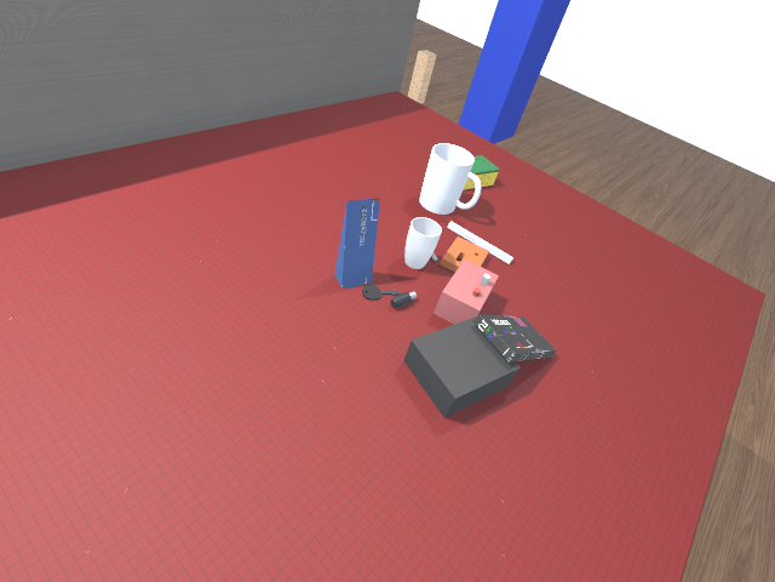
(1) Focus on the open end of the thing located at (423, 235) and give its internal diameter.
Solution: About 43 mm.
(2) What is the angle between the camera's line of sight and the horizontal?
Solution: About 43 deg.
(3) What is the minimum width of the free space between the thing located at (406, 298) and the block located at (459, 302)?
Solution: About 31 mm.
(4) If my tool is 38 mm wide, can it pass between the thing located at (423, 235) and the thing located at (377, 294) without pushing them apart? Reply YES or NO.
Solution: YES.
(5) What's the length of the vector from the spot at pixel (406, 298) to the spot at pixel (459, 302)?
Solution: About 72 mm.
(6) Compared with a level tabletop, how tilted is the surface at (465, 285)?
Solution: About 0 deg.
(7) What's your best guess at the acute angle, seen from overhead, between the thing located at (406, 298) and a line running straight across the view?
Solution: About 37 deg.
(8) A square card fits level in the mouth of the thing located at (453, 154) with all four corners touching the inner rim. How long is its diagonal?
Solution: About 69 mm.
